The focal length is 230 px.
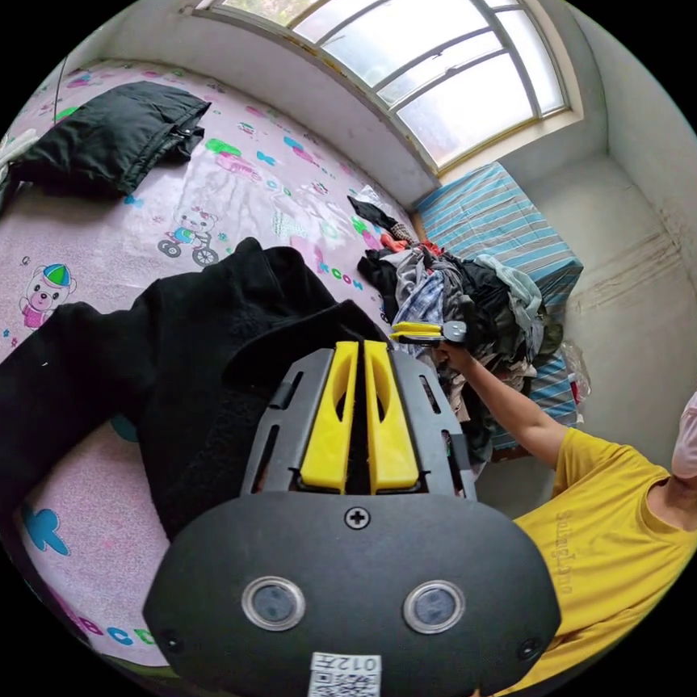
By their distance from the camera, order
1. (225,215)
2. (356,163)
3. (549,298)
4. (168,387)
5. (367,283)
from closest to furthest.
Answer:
(168,387), (225,215), (367,283), (549,298), (356,163)

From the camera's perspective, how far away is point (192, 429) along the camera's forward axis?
0.23 meters

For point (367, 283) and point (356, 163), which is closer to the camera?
point (367, 283)

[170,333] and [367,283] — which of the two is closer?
[170,333]

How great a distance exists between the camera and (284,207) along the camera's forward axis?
0.56 m

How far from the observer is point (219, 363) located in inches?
11.26

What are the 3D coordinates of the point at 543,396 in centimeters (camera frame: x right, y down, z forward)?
(109.3, 27.7, 97.0)

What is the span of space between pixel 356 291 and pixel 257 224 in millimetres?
339

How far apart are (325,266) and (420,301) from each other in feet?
1.04

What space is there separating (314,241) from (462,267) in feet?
1.91

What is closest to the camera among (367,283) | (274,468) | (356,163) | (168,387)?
(274,468)

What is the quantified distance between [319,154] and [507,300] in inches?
45.24

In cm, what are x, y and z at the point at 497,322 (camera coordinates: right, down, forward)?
(56.1, -9.6, 73.7)

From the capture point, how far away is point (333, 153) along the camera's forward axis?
1.07 meters

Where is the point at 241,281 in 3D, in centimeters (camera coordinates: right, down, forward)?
(-17.8, -11.1, 34.3)

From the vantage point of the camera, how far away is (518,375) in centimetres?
88.4

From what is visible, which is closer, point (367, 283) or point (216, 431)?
point (216, 431)

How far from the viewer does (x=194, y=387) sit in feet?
0.80

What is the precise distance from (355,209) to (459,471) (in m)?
1.10

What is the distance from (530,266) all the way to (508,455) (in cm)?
113.3

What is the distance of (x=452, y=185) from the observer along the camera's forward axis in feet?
4.67

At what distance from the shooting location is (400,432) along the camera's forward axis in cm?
7.4

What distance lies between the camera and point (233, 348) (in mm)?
308
